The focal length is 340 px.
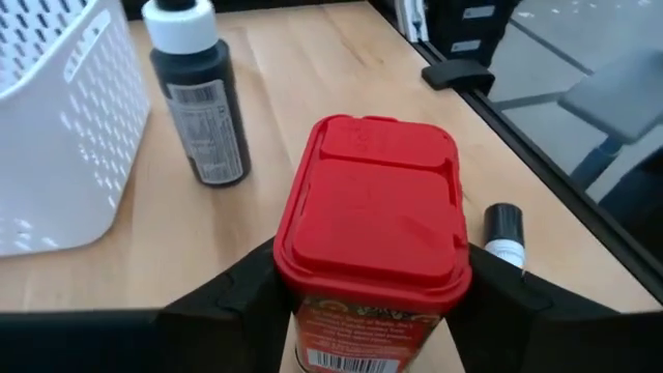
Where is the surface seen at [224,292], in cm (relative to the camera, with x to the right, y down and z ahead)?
(-2.2, 2.0, 6.6)

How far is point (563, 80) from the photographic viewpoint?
193.8cm

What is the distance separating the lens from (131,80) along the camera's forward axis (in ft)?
0.651

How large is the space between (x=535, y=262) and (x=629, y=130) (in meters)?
0.351

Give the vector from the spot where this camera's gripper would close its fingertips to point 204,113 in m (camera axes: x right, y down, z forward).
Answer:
(-0.071, -0.055, 0.048)

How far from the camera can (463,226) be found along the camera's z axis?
0.081 m

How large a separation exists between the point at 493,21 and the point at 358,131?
0.480 m

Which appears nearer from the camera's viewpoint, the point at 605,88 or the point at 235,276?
the point at 235,276

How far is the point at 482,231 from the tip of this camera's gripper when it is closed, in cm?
10.5

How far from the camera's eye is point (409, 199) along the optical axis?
83mm

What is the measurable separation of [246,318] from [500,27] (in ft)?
1.813

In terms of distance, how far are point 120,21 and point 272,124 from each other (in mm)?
103

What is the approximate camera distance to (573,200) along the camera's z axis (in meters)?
0.204

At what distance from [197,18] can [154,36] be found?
1.9 centimetres

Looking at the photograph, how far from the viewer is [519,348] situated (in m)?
0.062

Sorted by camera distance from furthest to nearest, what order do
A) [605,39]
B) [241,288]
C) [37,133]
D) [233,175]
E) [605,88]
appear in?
[605,39]
[605,88]
[233,175]
[37,133]
[241,288]

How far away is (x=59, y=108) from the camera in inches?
5.01

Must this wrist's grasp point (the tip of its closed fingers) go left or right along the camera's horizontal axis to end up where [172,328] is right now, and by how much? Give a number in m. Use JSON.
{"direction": "left", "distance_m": 0.029}

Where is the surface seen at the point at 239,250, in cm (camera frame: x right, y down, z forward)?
(-4.8, 3.1, 17.1)

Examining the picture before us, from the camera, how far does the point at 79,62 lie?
13.8cm

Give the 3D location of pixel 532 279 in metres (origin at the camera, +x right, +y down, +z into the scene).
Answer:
(0.042, 0.019, 0.070)

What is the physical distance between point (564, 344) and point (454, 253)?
26 mm

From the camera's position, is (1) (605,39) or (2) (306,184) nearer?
(2) (306,184)

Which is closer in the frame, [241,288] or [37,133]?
[241,288]

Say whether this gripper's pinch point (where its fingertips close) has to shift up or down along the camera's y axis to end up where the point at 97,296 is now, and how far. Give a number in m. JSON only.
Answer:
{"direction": "down", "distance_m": 0.030}

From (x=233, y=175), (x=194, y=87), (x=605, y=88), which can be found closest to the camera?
(x=194, y=87)

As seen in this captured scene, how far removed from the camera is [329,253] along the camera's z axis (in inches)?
2.85
